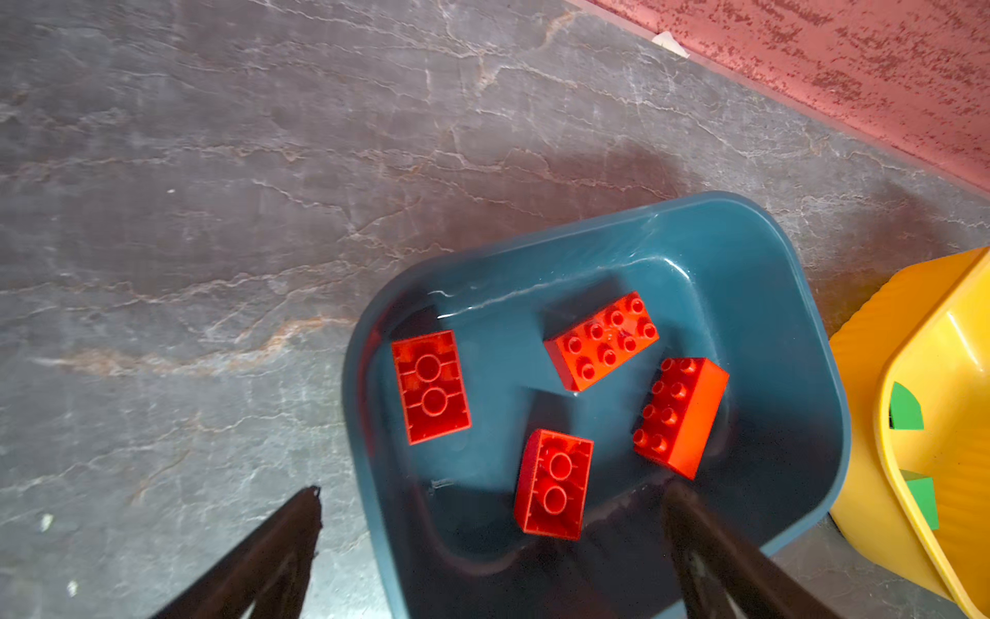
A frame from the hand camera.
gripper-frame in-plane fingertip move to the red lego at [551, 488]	right 3.4 cm, down 7.5 cm
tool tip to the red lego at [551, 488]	10.3 cm
